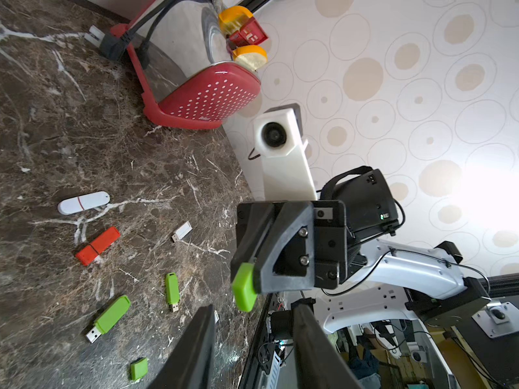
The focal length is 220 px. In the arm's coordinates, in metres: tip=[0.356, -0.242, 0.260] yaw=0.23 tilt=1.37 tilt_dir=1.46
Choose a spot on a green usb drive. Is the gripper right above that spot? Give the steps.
Green usb drive: at (243, 290)
Going straight down, the gripper lands at: (13, 357)
Error right in the picture ≈ 0.007 m
Error up in the picture ≈ 0.015 m
Picture right, in the arm's axes = (cos(yaw), sin(yaw)) = (cos(0.23), sin(0.23)) = (0.974, 0.228)
Picture up, in the arm's axes = (-sin(yaw), cos(yaw)) = (-0.228, 0.974)
Move = error right × picture right + error up × picture up = 0.007 × (0.974, 0.228) + 0.015 × (-0.228, 0.974) = (0.003, 0.016) m
Target = tip + move = (0.356, -0.242) + (0.003, 0.016) = (0.359, -0.226) m
Length of the move = √(0.003² + 0.016²) = 0.016 m
Lined up (within 0.02 m)? 0.016 < 0.02, so yes
